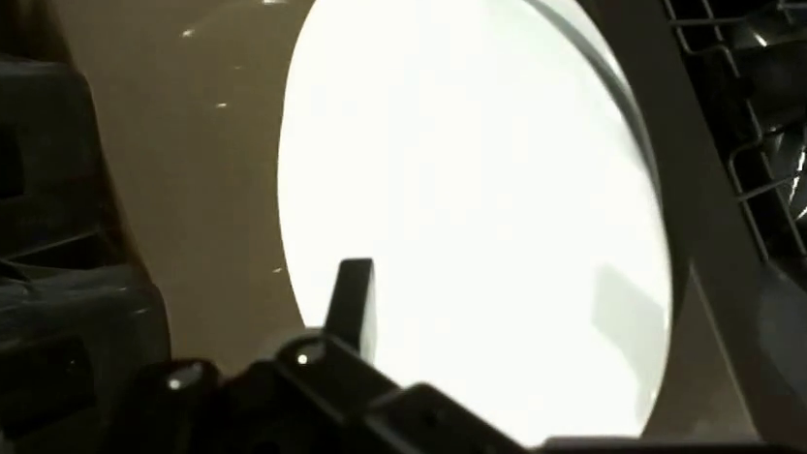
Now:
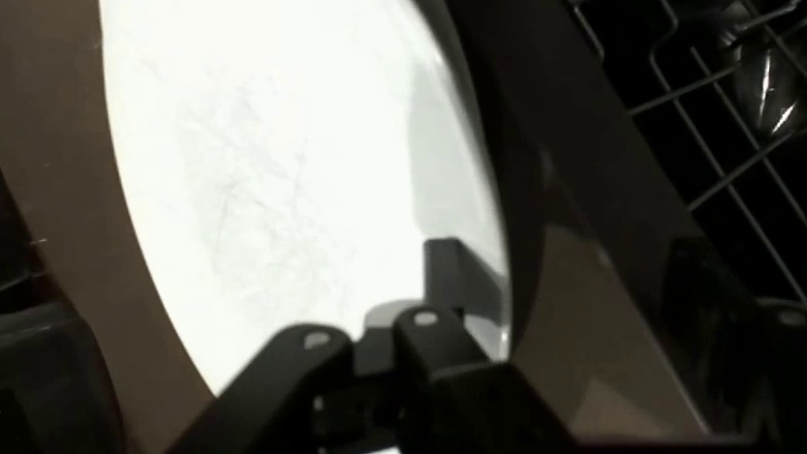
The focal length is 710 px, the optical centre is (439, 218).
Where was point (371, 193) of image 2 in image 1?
[553, 288]
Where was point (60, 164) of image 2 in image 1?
[176, 149]
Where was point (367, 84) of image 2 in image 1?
[576, 209]
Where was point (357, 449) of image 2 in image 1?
on the gripper
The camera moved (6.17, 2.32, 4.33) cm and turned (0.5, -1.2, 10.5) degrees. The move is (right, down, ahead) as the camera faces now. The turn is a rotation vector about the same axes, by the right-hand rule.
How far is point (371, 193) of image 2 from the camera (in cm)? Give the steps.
Match in image 1: (553, 288)
Lens distortion: small
Corrected for the turn = (553, 288) rotated by (-0.5, 1.2, -10.5) degrees = (580, 271)
Parallax in x = 580 − 371 = 209 px
Pixels from centre = 580 − 439 = 141 px
Depth = (focal length × move right − pixels from centre × move ahead) / parallax = (710 × 6.17 − 141 × 4.33) / 209 = (4380.7 − 610.53) / 209 = 3770.17 / 209 = 18.0 cm
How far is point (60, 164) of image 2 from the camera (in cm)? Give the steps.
Match in image 1: (176, 149)
Lens distortion: small
Corrected for the turn = (176, 149) rotated by (-0.5, 1.2, -10.5) degrees = (185, 203)
Parallax in x = 185 − 60 = 125 px
Pixels from centre = 185 − 439 = -254 px
Depth = (focal length × move right − pixels from centre × move ahead) / parallax = (710 × 6.17 − (-254) × 4.33) / 125 = (4380.7 − (-1099.82)) / 125 = 5480.52 / 125 = 43.8 cm
